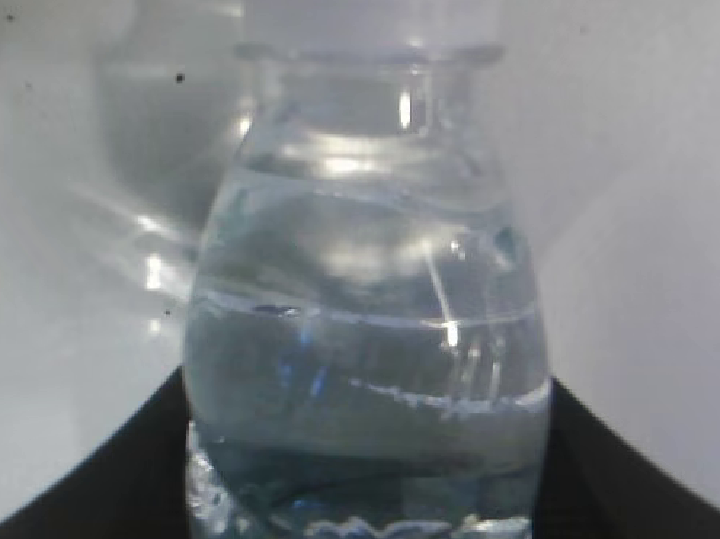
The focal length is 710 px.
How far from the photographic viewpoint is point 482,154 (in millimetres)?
125

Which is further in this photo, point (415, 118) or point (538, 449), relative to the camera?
point (415, 118)

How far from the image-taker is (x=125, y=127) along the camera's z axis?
116mm

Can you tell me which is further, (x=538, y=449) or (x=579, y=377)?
(x=579, y=377)

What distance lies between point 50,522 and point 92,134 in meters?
0.065

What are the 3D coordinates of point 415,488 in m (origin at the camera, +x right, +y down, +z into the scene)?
(0.007, 0.028, 0.093)

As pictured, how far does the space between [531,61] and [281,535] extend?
0.082m

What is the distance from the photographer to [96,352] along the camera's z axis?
0.447ft

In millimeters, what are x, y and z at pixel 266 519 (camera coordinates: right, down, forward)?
(-12, 33, 96)

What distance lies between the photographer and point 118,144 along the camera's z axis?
117mm

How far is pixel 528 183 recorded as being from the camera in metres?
0.128

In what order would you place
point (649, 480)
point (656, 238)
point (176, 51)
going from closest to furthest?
point (649, 480) < point (176, 51) < point (656, 238)

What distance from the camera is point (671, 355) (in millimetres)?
149

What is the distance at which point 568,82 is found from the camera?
0.395ft

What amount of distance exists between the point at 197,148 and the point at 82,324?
0.135 feet

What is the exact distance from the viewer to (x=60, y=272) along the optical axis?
0.128 meters

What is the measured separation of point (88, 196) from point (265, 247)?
0.103 feet

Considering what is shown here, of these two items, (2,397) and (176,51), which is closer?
(176,51)

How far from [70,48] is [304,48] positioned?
0.036 metres

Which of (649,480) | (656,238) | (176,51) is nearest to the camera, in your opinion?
(649,480)

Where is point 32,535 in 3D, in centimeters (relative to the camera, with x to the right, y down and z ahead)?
(-3.2, 2.6, 7.2)

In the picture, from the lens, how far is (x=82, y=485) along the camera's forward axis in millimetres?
82
